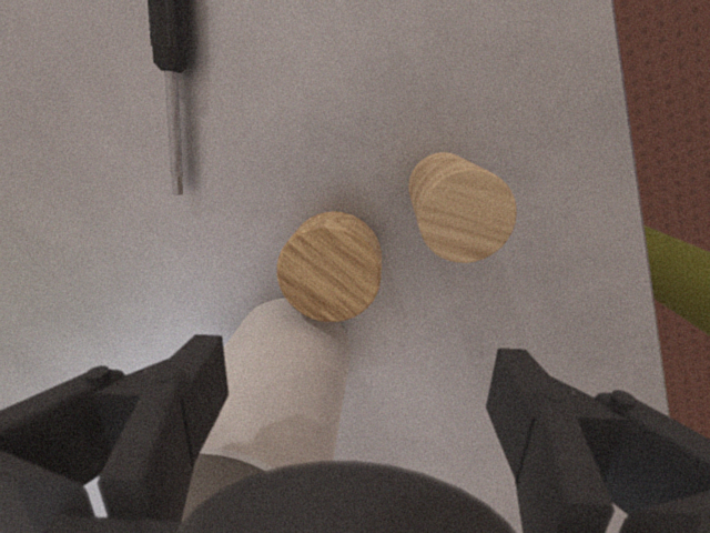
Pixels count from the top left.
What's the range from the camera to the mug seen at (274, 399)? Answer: 15.4 centimetres.
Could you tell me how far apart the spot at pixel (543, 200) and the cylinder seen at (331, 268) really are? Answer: 11.6 centimetres.
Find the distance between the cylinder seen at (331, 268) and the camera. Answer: 19.3 centimetres.
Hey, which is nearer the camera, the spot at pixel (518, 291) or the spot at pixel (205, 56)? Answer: The spot at pixel (205, 56).
